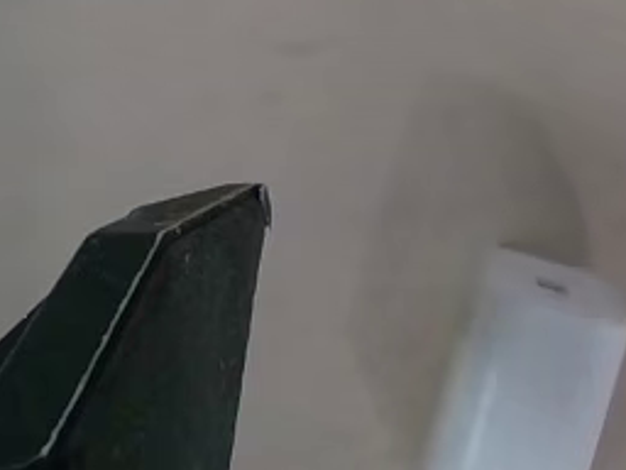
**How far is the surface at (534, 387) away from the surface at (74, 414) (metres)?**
0.093 metres

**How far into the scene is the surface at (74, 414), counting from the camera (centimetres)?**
6.5 centimetres

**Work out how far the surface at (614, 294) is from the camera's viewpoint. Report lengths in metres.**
0.156 metres

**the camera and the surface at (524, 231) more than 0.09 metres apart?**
yes

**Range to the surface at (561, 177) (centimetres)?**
16.3 centimetres

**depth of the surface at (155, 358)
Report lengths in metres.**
0.075 metres

